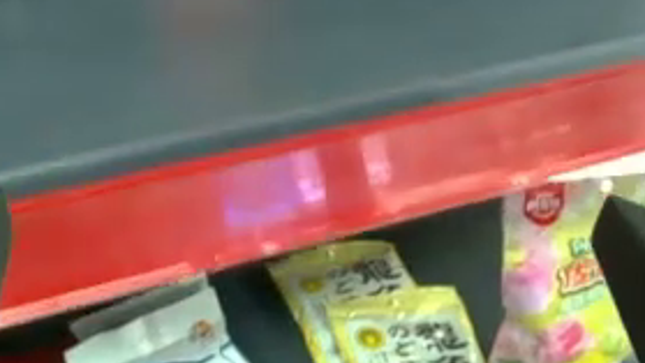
Say which is more distant from the camera: the point at (47,33) or the point at (260,132).
[A] the point at (260,132) [B] the point at (47,33)
Answer:
B
Say the depth of the point at (491,17).
[A] 15.4 cm [B] 3.2 cm [C] 33.9 cm [D] 7.0 cm
Answer:
C
how much further back is the point at (431,287) compared to the point at (28,156)
[A] 30.3 cm [B] 78.6 cm [C] 18.8 cm [D] 48.8 cm
Answer:
D
how far between the point at (431,287) and the point at (28,156)
[A] 54.1 cm [B] 90.2 cm
Answer:
A
Tell me if the point at (505,176) is nearer to the camera than 60 cm.
[A] Yes [B] No
Answer:
A
Please report the distance between the lens and the point at (438,82).
[A] 29.7 cm [B] 55.1 cm [C] 16.0 cm
Answer:
A
distance from the point at (260,132) to the point at (491,17)?
[A] 52.8 cm [B] 12.7 cm [C] 25.9 cm
Answer:
B
Distance, the point at (47,33) to the point at (438,82)?
[A] 30.3 cm [B] 55.8 cm [C] 8.9 cm [D] 16.4 cm
Answer:
D
